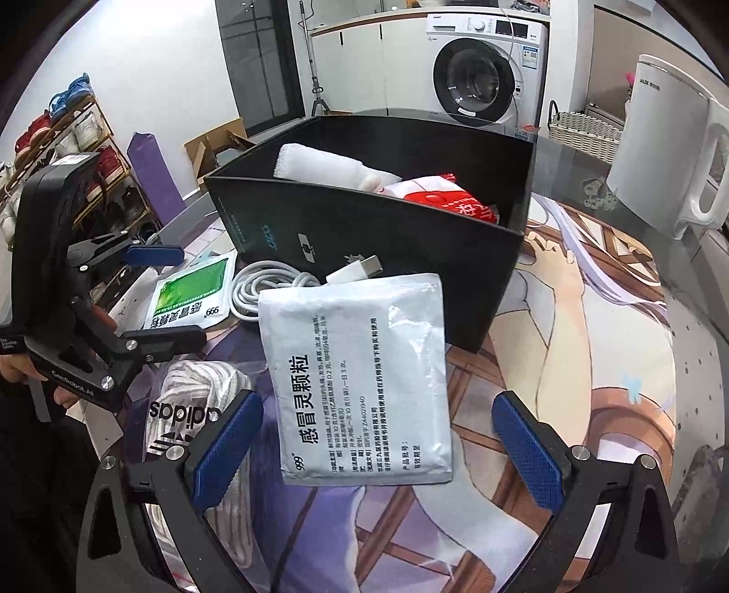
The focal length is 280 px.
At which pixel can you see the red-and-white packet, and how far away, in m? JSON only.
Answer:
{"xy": [449, 200], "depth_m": 0.140}

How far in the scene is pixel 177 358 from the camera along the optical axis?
0.472 ft

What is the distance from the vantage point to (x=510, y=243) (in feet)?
0.260

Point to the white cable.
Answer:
[269,285]

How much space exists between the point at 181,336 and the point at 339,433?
0.108 m

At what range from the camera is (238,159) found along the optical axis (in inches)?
5.75

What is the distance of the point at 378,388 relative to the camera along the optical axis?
98 millimetres

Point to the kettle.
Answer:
(670, 150)

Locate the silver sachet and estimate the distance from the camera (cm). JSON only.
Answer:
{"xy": [360, 378], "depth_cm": 9.8}

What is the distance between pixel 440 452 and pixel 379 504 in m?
0.034

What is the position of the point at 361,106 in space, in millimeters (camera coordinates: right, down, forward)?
(-114, -1543, 1632)

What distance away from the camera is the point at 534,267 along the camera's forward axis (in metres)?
0.168

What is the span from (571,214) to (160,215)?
1.325 meters

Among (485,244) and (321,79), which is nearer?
(485,244)

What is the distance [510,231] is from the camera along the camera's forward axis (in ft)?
0.253

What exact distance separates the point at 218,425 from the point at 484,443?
107 millimetres

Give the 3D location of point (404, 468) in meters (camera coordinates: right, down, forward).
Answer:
(0.011, 0.059, 0.096)

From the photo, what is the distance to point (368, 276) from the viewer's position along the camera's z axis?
115mm

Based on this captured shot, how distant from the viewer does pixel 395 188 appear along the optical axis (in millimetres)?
150

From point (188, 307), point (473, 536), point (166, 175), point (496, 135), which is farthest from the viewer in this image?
point (166, 175)

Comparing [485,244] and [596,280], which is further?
[596,280]
